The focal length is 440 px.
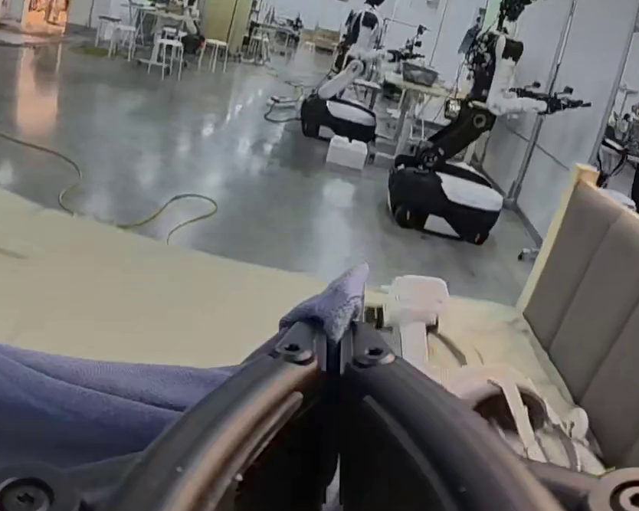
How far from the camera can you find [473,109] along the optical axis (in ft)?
7.679

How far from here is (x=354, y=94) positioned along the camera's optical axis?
13.996 ft

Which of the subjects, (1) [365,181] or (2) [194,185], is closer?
(2) [194,185]

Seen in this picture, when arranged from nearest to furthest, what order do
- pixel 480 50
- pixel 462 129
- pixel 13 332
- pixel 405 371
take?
pixel 405 371 → pixel 13 332 → pixel 480 50 → pixel 462 129

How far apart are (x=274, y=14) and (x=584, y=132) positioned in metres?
5.444

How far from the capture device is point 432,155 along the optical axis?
8.322 feet

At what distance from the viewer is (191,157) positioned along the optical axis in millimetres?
2769

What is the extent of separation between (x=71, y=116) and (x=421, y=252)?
2683 mm

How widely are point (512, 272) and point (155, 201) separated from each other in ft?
6.438

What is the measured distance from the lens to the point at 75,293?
0.718m

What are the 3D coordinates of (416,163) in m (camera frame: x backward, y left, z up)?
(-2.600, -0.600, 0.555)

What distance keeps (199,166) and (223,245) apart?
96.8cm

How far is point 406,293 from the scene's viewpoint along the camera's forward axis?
0.732m

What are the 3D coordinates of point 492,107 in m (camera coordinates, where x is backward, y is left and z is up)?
(-2.211, -0.978, 0.794)

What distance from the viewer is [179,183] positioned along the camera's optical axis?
237.6 centimetres

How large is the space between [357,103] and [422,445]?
4.075m

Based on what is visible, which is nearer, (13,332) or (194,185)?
(13,332)

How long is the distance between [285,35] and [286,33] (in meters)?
0.053

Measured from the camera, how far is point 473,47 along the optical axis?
2243 millimetres

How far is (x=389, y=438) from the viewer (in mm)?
80

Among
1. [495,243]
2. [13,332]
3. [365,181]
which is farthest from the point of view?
[365,181]

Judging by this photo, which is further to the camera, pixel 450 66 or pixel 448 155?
pixel 450 66

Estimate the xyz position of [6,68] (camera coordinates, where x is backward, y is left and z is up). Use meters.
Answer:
(-3.495, 3.328, 1.691)
